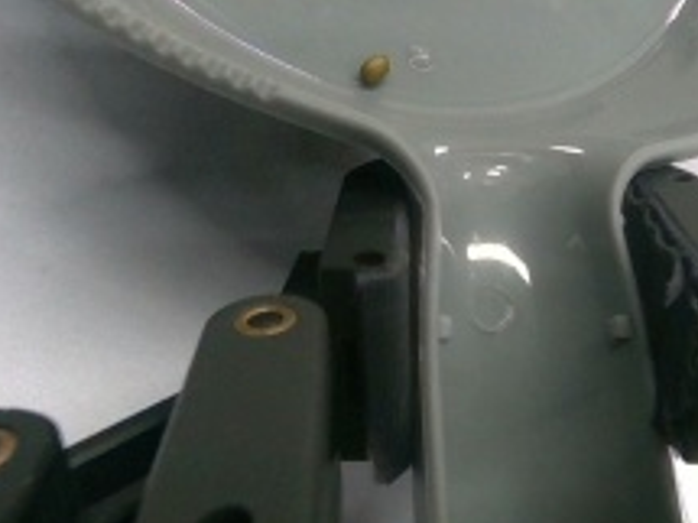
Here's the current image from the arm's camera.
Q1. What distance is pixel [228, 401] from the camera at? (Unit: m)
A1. 0.066 m

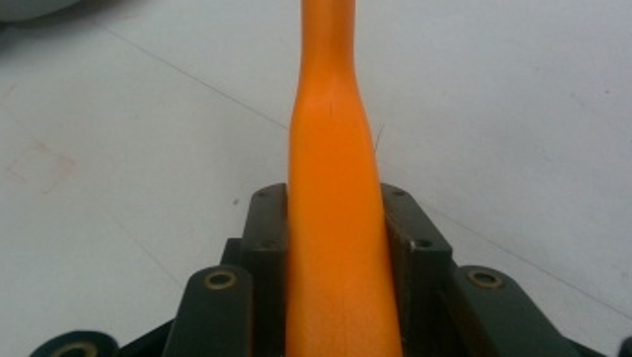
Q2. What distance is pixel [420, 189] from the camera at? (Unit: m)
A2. 0.177 m

